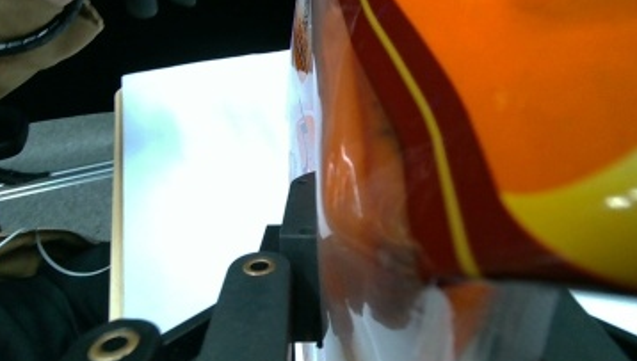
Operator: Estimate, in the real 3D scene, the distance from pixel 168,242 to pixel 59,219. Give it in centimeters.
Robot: 113.1
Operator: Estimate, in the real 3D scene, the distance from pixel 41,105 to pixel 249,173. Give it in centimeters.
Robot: 145.3
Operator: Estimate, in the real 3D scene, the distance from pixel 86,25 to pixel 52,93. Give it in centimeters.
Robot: 131.5
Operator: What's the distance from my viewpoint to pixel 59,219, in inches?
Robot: 48.6
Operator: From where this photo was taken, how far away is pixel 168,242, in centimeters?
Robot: 33.6
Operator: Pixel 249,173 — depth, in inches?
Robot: 15.5
